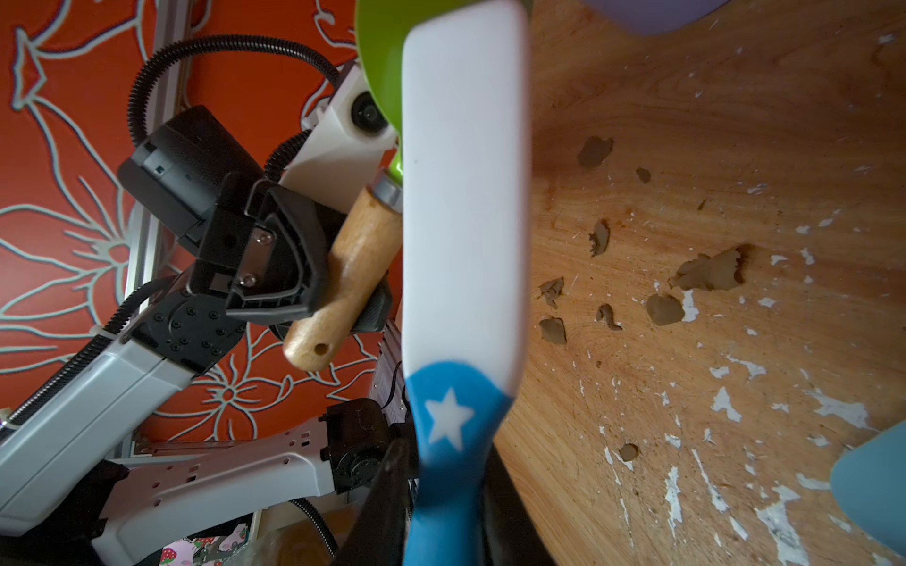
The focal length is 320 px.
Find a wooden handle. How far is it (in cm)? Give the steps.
Location: (369, 238)
Opposite edges: (303, 370), (386, 206)
Size in the image = √((386 - 303)² + (370 - 206)²) = 184 px
Actual size ≈ 7.6 cm
Distance from the camera = focal length · actual size / size in the image = 320 · 7.6 / 184 = 13.2 cm
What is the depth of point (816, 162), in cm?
16.8
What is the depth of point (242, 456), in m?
0.320
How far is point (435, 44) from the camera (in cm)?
6.9
